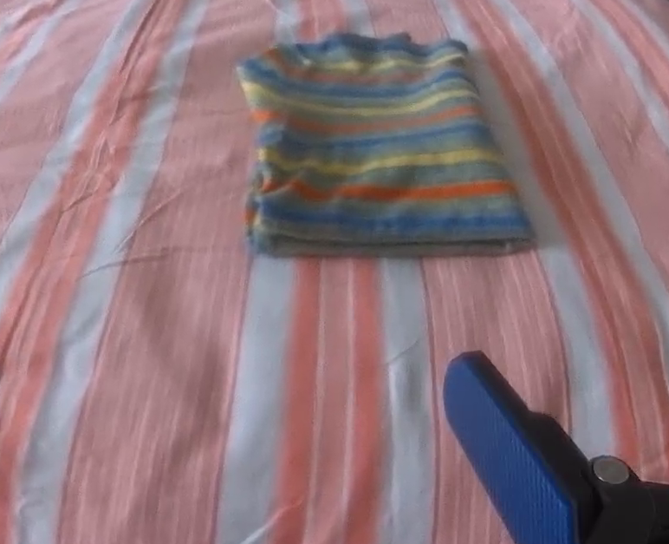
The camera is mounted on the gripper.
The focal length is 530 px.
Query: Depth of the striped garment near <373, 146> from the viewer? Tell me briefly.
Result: Somewhere near 38.1 cm.
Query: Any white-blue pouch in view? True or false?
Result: False.
